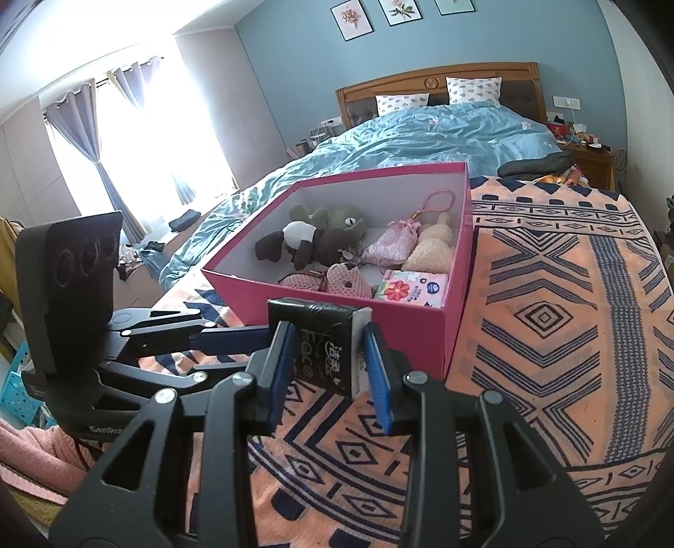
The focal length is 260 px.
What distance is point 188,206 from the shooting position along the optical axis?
221.9 centimetres

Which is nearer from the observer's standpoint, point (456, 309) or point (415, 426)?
point (415, 426)

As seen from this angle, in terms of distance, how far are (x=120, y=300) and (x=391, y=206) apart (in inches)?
84.30

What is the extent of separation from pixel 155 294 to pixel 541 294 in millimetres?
2309

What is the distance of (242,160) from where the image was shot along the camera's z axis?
7.844ft

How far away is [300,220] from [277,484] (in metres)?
0.338

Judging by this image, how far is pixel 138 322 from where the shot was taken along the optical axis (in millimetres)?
145

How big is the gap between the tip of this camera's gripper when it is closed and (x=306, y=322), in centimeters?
1.4

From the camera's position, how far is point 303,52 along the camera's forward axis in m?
1.858

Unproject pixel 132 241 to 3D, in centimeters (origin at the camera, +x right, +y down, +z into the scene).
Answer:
(-173.6, -20.9, 183.7)

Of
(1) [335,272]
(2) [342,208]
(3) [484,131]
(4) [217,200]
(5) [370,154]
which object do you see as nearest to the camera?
(1) [335,272]

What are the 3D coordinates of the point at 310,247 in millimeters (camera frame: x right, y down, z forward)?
(-21, -23, 340)

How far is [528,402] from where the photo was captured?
143 millimetres

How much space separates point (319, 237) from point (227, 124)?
248.2cm

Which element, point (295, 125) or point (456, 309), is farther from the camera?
point (295, 125)

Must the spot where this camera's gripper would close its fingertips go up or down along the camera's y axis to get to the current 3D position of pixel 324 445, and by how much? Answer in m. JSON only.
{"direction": "down", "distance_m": 0.122}

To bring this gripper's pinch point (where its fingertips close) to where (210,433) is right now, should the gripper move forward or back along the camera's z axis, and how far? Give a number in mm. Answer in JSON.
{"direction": "back", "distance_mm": 78}

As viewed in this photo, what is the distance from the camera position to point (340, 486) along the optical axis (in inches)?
6.02

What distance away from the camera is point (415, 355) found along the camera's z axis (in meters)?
0.184

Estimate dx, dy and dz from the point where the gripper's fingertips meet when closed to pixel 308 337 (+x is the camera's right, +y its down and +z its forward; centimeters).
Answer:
(-1.0, 0.1, 0.1)

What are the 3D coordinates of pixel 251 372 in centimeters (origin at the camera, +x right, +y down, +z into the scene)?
(-2.6, 3.7, 8.2)

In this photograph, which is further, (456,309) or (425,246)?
(425,246)

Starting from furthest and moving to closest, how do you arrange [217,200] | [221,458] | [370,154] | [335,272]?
[217,200] > [370,154] > [335,272] > [221,458]

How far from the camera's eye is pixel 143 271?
1721 mm

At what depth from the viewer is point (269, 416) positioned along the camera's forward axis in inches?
2.55

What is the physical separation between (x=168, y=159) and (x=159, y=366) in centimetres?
231.8

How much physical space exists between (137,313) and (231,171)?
246.7cm
